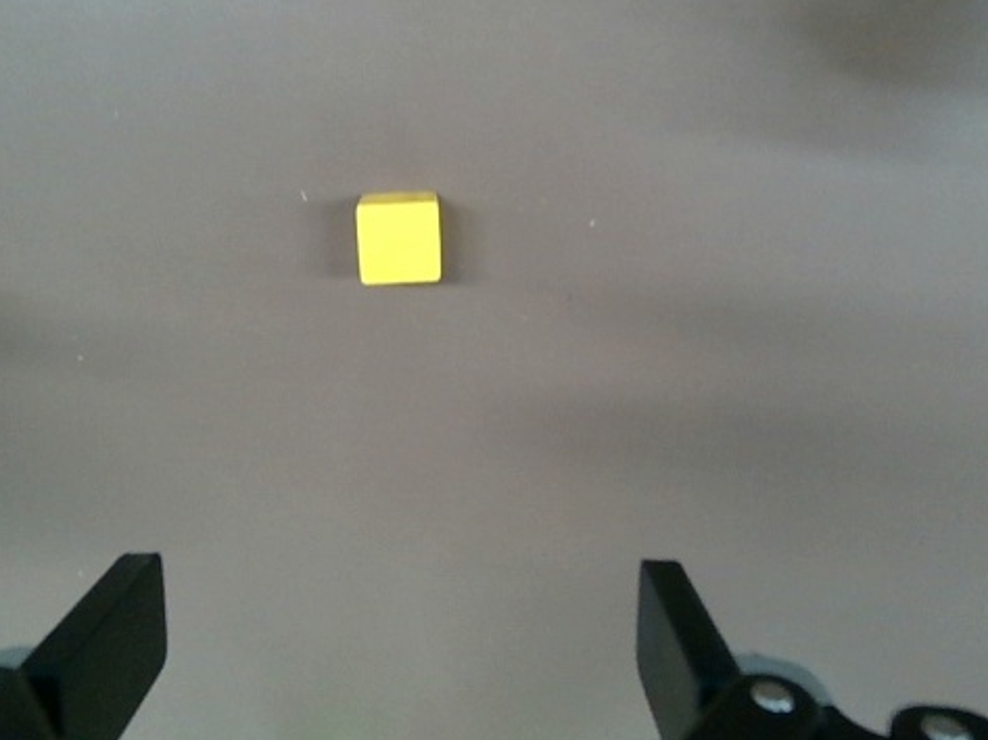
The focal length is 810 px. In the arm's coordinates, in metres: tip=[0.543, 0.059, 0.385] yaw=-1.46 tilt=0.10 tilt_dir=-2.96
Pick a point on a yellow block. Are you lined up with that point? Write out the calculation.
Yellow block: at (400, 245)
Where the gripper would land: (435, 266)
Offset right in the picture ≈ -0.022 m
Offset up in the picture ≈ 0.013 m
Picture right, in the arm's axes = (cos(yaw), sin(yaw)) = (cos(-1.46), sin(-1.46)) = (0.111, -0.994)
Picture up, in the arm's axes = (-sin(yaw), cos(yaw)) = (0.994, 0.111)
Move = offset right × picture right + offset up × picture up = -0.022 × (0.111, -0.994) + 0.013 × (0.994, 0.111) = (0.010, 0.023) m
New position = tip + move = (0.543, 0.059) + (0.010, 0.023) = (0.553, 0.082) m
Distance to move = √(0.010² + 0.023²) = 0.025 m
Lined up (within 0.02 m)? 0.025 ≥ 0.02, so no
